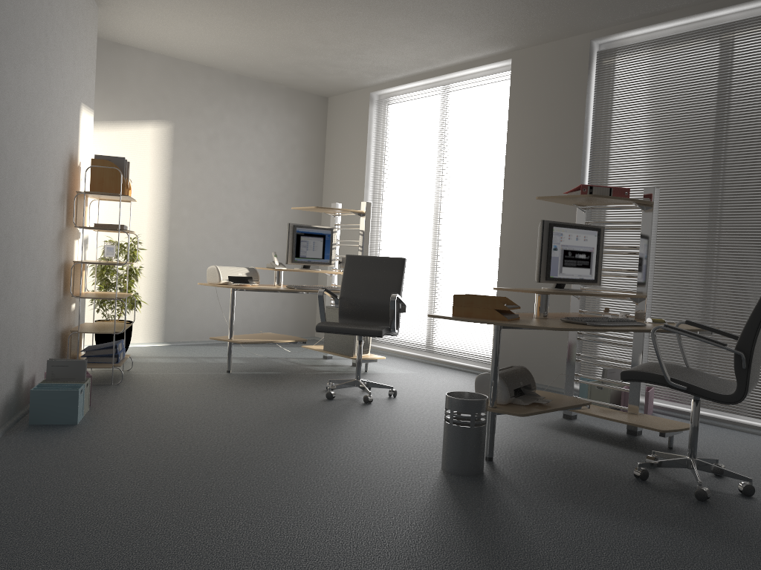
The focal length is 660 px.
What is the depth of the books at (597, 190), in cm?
416.3
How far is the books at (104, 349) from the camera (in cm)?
501.6
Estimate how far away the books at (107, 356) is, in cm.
502.0
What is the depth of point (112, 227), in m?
5.069
